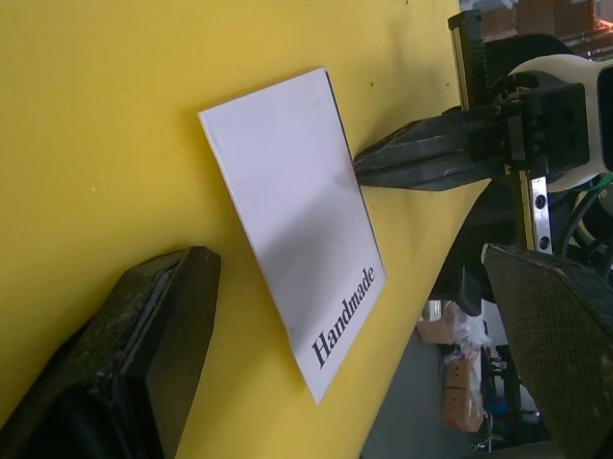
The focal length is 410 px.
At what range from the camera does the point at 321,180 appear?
0.129 m

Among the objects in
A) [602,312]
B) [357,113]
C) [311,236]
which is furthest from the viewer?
[357,113]

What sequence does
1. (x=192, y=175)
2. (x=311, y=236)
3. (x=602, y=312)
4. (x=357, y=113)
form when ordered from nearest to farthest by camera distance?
(x=602, y=312)
(x=192, y=175)
(x=311, y=236)
(x=357, y=113)

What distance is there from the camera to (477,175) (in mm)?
173

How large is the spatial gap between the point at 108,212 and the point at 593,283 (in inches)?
3.43

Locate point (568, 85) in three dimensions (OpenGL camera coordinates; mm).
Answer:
(102, 56, -155)

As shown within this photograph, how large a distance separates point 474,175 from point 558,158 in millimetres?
32

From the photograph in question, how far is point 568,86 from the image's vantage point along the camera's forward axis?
0.155 m

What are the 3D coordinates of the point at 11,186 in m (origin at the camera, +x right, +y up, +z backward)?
(-0.046, 0.007, -0.064)

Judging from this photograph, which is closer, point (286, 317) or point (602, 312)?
point (602, 312)

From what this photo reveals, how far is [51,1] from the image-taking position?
0.070m

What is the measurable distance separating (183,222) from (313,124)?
55mm

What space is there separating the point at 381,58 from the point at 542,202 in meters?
0.095

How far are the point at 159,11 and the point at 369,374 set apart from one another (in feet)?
0.423

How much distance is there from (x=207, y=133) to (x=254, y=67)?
1.13 inches

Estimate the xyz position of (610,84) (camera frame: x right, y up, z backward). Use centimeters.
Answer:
(11.3, 5.4, -14.9)

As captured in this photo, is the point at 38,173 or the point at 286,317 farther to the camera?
the point at 286,317

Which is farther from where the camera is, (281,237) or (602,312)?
(281,237)

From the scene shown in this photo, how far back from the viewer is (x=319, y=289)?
0.384ft

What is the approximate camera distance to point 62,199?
70 millimetres

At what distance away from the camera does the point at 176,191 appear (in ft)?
0.287

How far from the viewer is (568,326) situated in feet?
0.223

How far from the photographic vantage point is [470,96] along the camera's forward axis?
0.189 m
